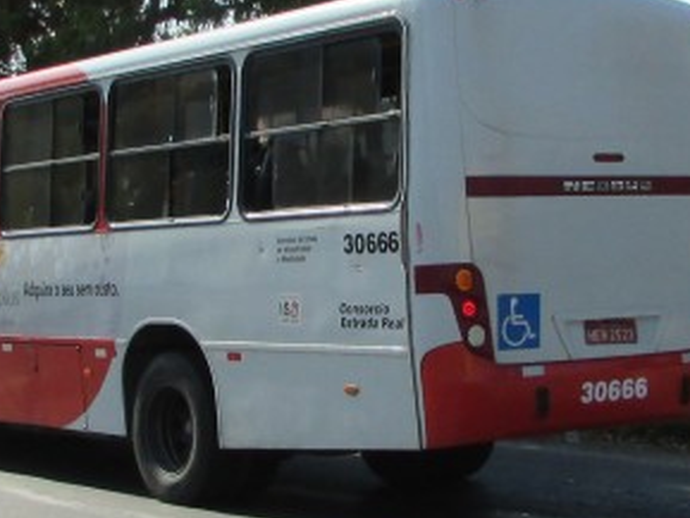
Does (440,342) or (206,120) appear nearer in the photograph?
(440,342)

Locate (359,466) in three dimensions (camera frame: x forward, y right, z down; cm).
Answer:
(1229, 11, 160)

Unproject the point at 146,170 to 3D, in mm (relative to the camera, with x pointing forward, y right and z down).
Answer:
(10431, -1325, -589)

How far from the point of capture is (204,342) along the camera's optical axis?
980 cm

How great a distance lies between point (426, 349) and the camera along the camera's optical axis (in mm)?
8193

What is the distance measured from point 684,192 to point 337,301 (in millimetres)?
2139

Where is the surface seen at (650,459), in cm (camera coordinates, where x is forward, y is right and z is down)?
(1241, 236, 155)

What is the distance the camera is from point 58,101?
448 inches

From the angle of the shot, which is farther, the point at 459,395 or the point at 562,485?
the point at 562,485

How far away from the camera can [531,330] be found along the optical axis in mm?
8427

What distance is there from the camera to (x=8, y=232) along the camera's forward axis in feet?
39.2

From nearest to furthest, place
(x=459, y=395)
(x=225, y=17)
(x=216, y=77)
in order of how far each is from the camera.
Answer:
1. (x=459, y=395)
2. (x=216, y=77)
3. (x=225, y=17)

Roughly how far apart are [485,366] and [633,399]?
1068 millimetres

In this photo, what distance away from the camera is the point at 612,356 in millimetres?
8743

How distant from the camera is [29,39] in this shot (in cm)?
1875

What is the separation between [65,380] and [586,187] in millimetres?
4390

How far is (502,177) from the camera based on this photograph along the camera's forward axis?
8.39 metres

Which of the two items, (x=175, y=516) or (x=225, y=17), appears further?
(x=225, y=17)

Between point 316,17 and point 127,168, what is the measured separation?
7.34 feet

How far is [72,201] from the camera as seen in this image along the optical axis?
11202 millimetres

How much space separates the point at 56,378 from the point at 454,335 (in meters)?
4.20

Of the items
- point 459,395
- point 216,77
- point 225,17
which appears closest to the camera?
point 459,395

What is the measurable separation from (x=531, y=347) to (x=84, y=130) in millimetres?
4102
